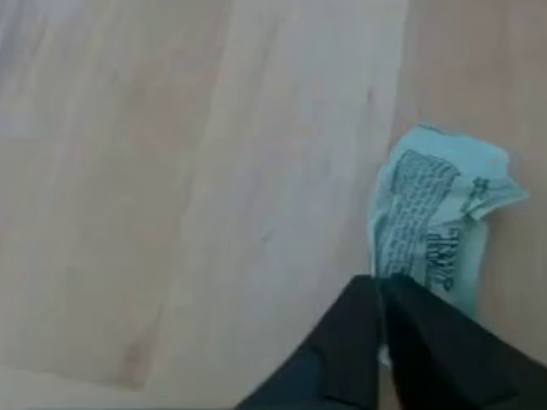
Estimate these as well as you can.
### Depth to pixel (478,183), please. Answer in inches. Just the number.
4.1

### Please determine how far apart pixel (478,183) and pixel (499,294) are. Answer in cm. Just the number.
2.3

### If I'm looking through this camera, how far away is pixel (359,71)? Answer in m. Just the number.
0.123

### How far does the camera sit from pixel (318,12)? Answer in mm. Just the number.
130

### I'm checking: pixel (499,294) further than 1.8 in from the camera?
Yes.

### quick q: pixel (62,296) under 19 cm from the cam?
Yes.

